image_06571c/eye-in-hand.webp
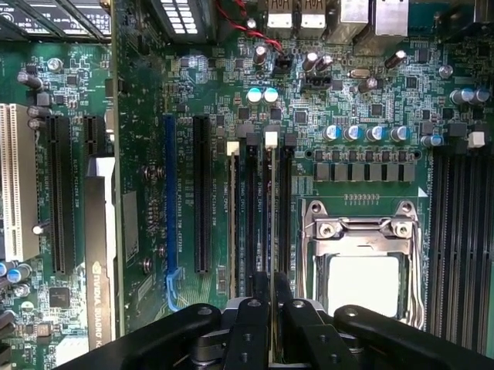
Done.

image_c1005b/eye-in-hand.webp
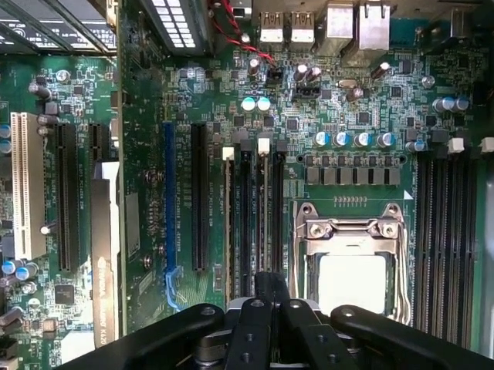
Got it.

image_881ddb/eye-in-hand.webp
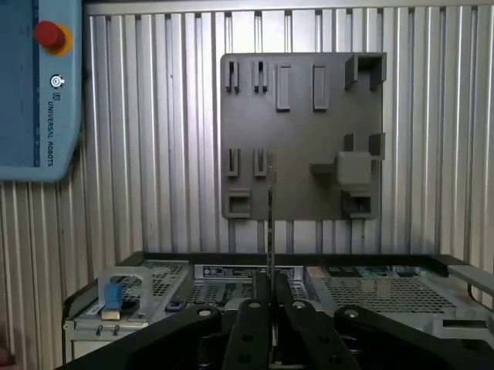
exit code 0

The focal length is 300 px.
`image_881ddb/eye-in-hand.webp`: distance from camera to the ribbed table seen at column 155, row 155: 40.8 cm
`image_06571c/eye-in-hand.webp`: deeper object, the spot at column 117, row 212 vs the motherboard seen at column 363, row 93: the motherboard seen at column 363, row 93
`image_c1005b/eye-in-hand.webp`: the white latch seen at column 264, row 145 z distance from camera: 17.2 cm
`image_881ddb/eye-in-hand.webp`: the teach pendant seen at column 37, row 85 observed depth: 36.8 cm
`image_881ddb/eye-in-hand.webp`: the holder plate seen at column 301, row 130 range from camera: 39.6 cm
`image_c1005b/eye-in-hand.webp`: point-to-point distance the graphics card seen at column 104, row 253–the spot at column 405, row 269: 17.7 cm
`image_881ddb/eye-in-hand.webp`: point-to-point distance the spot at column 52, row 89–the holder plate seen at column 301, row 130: 31.4 cm
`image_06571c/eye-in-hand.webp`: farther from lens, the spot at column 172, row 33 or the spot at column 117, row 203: the spot at column 172, row 33
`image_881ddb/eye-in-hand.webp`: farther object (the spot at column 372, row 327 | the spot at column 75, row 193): the spot at column 75, row 193
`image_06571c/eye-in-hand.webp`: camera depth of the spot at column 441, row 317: 18.9 cm
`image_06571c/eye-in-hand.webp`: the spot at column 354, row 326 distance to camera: 9.7 cm
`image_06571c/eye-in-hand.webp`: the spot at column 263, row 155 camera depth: 17.5 cm
